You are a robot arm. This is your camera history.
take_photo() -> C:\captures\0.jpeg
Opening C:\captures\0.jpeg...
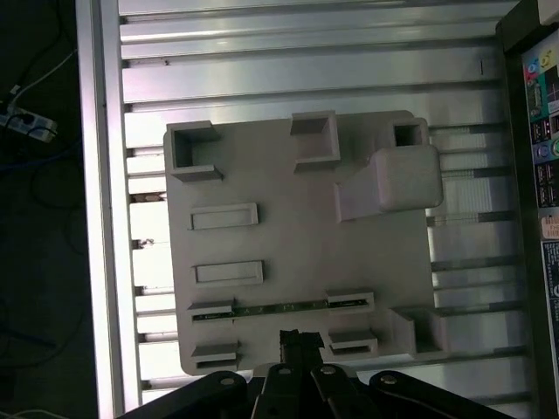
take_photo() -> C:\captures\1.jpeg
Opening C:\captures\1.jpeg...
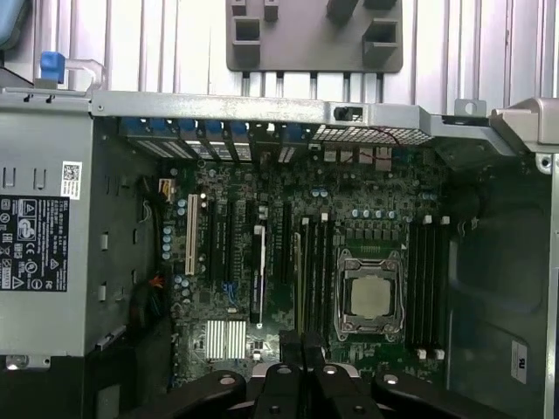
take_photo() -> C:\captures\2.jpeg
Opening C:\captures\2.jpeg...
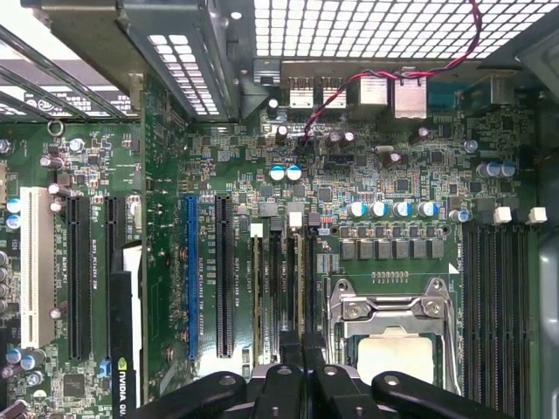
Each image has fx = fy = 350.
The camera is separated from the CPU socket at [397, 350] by 195 millimeters.
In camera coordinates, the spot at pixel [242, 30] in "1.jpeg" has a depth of 374 millimeters.
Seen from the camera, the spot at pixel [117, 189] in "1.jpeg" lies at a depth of 278 millimeters.
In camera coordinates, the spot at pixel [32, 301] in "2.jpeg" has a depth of 180 millimeters.
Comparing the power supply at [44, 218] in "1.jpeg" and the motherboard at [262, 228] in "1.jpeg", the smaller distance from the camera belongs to the power supply.
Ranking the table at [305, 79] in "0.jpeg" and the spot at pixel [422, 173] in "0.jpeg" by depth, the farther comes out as the table at [305, 79] in "0.jpeg".
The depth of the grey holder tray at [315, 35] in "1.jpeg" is 401 millimeters.
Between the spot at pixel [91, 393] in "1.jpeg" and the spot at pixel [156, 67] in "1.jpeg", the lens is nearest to the spot at pixel [91, 393] in "1.jpeg".
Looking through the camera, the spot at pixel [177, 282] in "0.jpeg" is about 287 millimeters away.
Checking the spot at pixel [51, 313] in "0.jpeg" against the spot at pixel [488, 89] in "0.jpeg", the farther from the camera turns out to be the spot at pixel [51, 313] in "0.jpeg".
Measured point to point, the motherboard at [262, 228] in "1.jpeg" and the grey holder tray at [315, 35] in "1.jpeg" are 244 millimeters apart.
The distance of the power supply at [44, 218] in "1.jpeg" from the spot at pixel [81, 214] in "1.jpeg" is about 25 millimeters.
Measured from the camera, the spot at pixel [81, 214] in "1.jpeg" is 232 millimeters away.
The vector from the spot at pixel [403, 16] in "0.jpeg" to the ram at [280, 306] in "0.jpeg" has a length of 279 millimeters.
